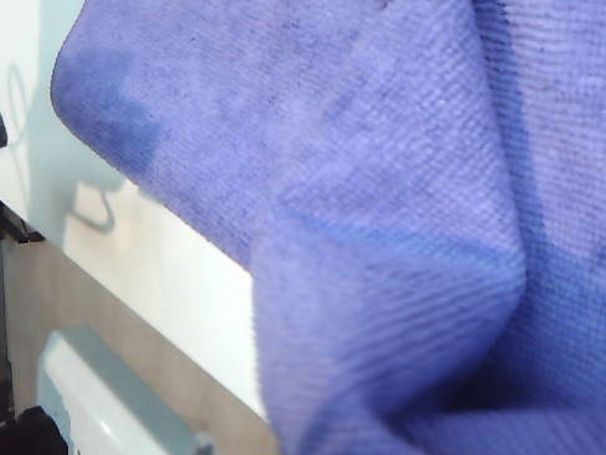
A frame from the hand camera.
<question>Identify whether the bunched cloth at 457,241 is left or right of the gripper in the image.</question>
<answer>Right, I think.</answer>
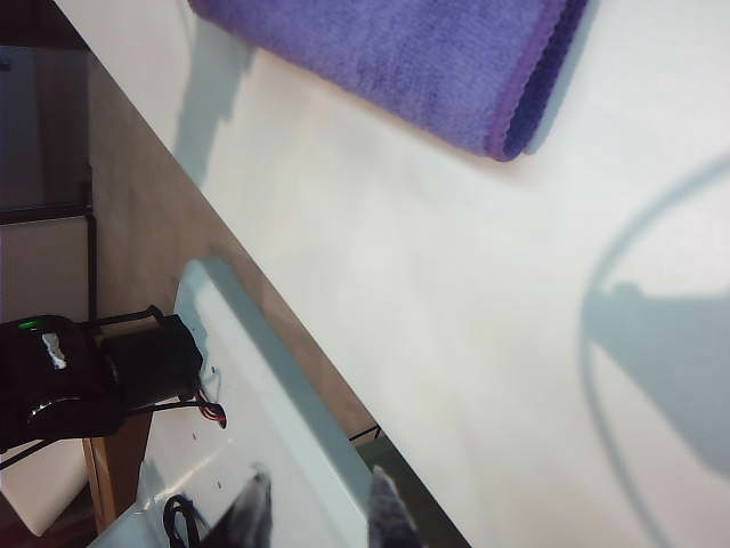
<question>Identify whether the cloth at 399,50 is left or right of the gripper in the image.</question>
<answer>Right, I think.</answer>
